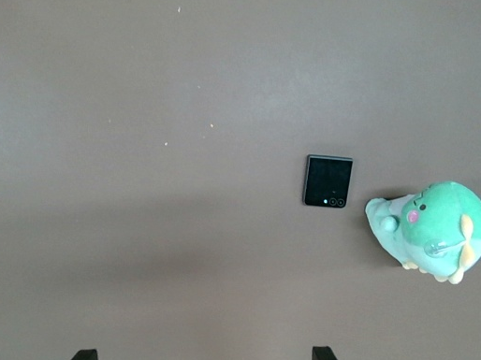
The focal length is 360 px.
From this photo, how wide is the black phone near <327, 172> (m)?
Answer:
0.069 m
Which object has the greater depth, the black phone near <327, 172> or the green soft toy near <436, 230>?
Answer:
the black phone
The green soft toy near <436, 230> from the black phone near <327, 172>, distance (m)?
Answer:
0.196 m
